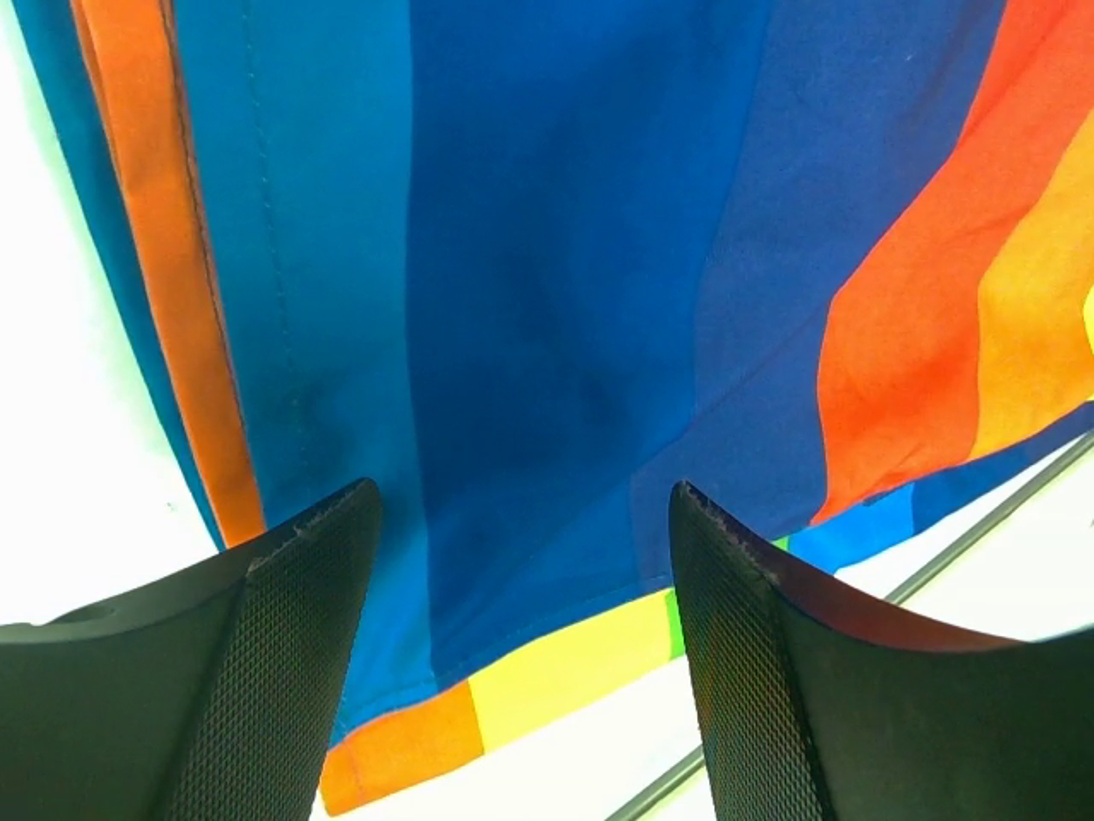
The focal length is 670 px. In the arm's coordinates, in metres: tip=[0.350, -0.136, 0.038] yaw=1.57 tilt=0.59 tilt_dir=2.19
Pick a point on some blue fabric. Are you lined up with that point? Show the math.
Blue fabric: pixel (547, 308)
Spot straight below the gripper: (496, 462)
Gap right in the image ~ 0.013 m
Gap up in the image ~ 0.037 m
Image right, in the arm's axes = (cos(yaw), sin(yaw)) = (cos(1.57), sin(1.57)) = (0.001, 1.000)
Image up, in the arm's axes = (-sin(yaw), cos(yaw)) = (-1.000, 0.001)
Move = gap right * image right + gap up * image up = 0.013 * (0.001, 1.000) + 0.037 * (-1.000, 0.001) = (-0.037, 0.013) m
Target = tip + move = (0.350, -0.136) + (-0.037, 0.013) = (0.313, -0.123) m
Distance to move = sqrt((-0.037)**2 + 0.013**2) = 0.039 m
Lined up (within 0.02 m)? 0.039 >= 0.02, so no
